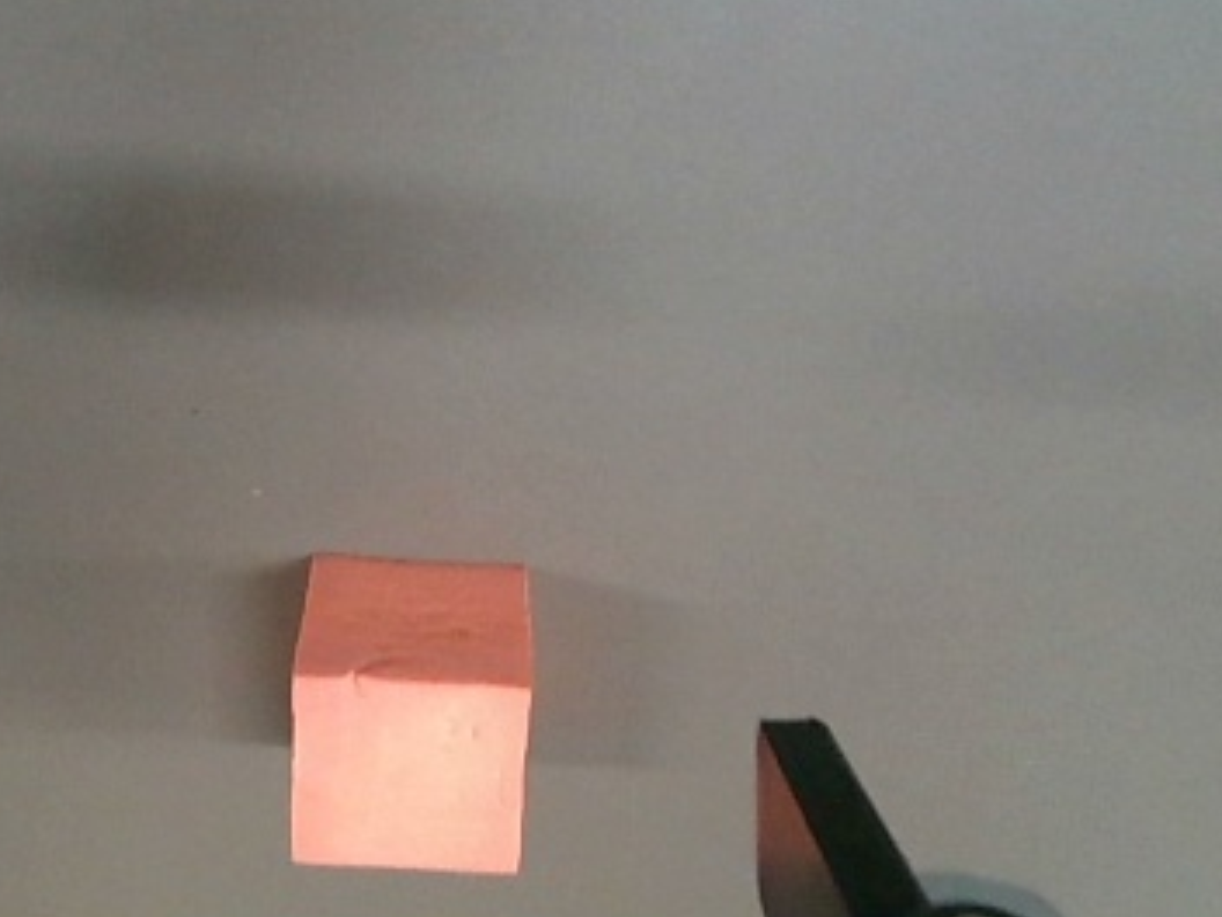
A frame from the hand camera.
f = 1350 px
**Width across the orange block at pixel (414, 717), please.
1. 0.007 metres
2. 0.014 metres
3. 0.061 metres
4. 0.030 metres**
3

